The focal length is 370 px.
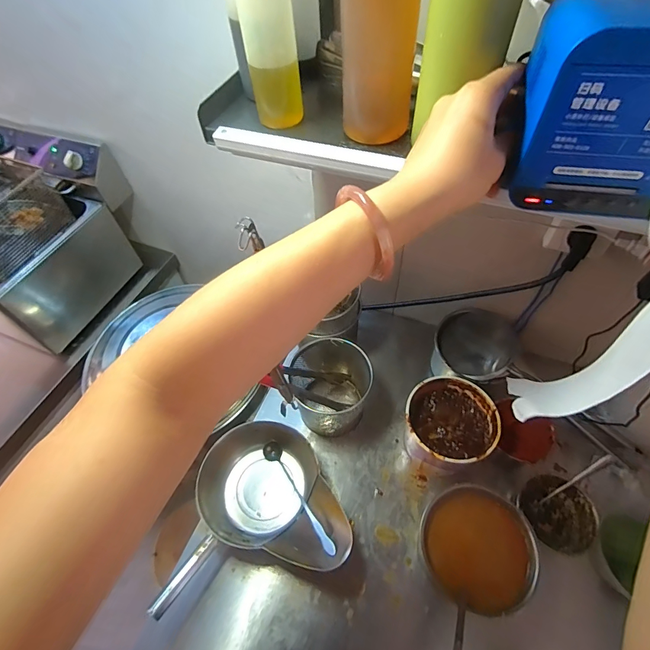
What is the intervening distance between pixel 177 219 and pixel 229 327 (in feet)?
5.702

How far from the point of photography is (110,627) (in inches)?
41.44

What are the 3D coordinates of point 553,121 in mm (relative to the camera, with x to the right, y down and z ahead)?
(151, -135, 247)

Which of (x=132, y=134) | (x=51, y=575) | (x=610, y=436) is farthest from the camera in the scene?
(x=132, y=134)

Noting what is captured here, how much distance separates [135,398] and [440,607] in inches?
26.70

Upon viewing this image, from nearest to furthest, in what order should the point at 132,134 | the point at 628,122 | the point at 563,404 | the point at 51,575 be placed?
the point at 51,575 < the point at 628,122 < the point at 563,404 < the point at 132,134

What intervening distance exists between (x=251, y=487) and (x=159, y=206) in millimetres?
1446

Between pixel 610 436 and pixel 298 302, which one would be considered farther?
pixel 610 436

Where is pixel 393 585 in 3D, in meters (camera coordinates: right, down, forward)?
(0.118, 0.447, 0.643)

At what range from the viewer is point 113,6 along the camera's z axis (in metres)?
1.208

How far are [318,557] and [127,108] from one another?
5.439ft

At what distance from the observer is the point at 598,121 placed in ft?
0.794

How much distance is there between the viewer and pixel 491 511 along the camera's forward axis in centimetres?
62.1

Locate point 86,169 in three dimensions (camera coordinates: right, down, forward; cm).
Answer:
(-58.5, -38.2, 91.7)

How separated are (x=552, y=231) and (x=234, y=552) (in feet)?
2.592

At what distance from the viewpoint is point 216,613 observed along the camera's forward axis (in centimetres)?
63.2

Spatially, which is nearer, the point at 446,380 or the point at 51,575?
the point at 51,575

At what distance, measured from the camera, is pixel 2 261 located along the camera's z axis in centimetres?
84.6

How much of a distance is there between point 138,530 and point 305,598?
0.538 metres

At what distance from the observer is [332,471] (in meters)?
0.748

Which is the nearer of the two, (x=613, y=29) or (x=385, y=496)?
(x=613, y=29)

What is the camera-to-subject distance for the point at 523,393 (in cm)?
34.6

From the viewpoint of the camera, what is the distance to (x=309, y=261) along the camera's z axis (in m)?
0.249
